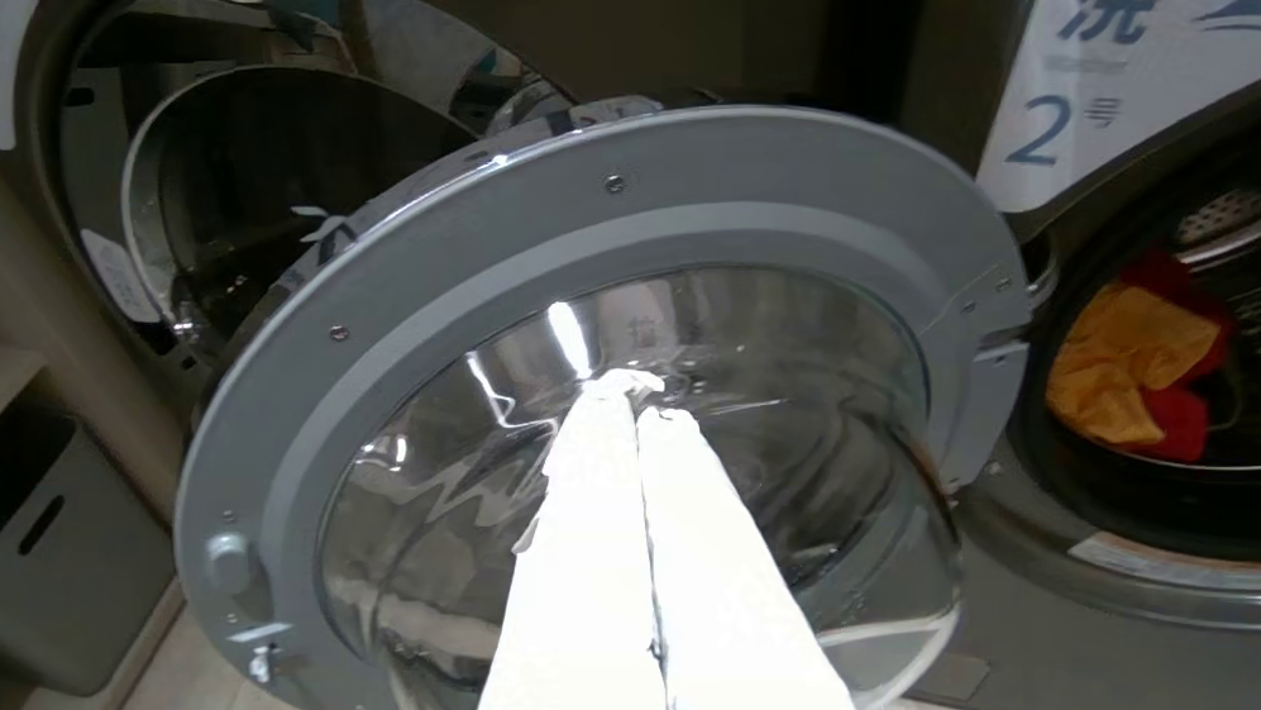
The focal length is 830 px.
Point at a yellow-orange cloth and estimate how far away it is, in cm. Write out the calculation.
Location: (1140, 339)
Edges: (1088, 437), (1162, 297)
Span in the image = sqrt((1162 - 1088)^2 + (437 - 297)^2) = 158 px
Physical span ≈ 14.3 cm
Distance = focal length * physical span / span in the image = 830 * 14.3 / 158 = 75.1 cm
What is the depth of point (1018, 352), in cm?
51.9
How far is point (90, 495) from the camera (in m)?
1.042
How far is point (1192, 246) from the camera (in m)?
1.033
